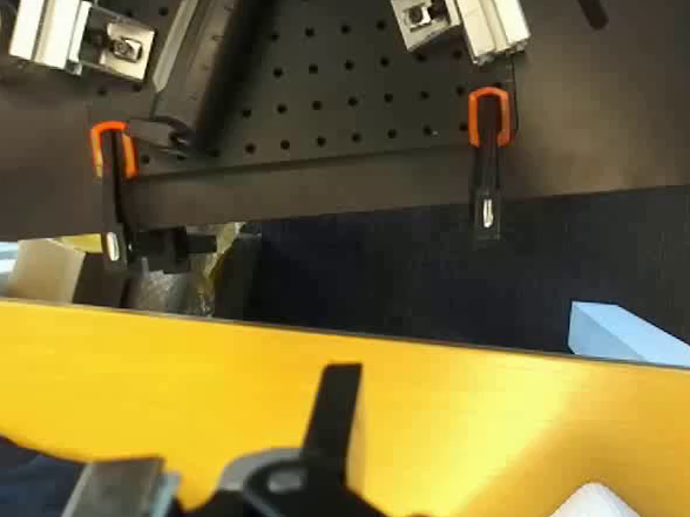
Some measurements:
Where along the depth axis is the spot at (660, 116), counting from the camera (cm)? Roughly is fine.
Answer: Approx. 59 centimeters
So how far is the spot at (613, 137) from the spot at (496, 466) (cm)? Roughly is fine.
Answer: Approx. 27 centimeters
Checking: how far is the spot at (640, 325) from my camera right now (cm)? Roughly is fine.
Answer: Approx. 121 centimeters
